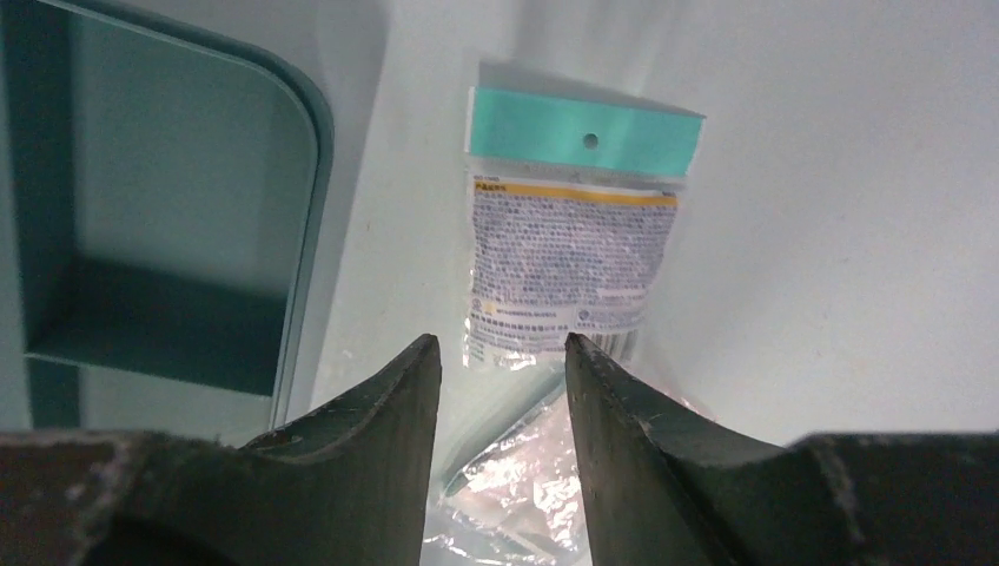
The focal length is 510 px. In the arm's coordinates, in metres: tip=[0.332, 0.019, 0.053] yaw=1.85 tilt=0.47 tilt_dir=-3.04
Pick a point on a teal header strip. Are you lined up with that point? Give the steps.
Teal header strip: at (542, 127)
Going straight down, the gripper lands at: (492, 288)
Gap right in the image ≈ 0.016 m
Gap up in the image ≈ 0.057 m
Image right, in the arm's axes = (cos(yaw), sin(yaw)) = (cos(1.85), sin(1.85)) = (-0.276, 0.961)
Image up, in the arm's axes = (-sin(yaw), cos(yaw)) = (-0.961, -0.276)
Move = gap right * image right + gap up * image up = 0.016 * (-0.276, 0.961) + 0.057 * (-0.961, -0.276) = (-0.059, 0.000) m
Target = tip + move = (0.332, 0.019) + (-0.059, 0.000) = (0.273, 0.019) m
Length of the move = sqrt((-0.059)^2 + 0.000^2) = 0.059 m
Lined up (within 0.02 m)? 0.059 >= 0.02, so no
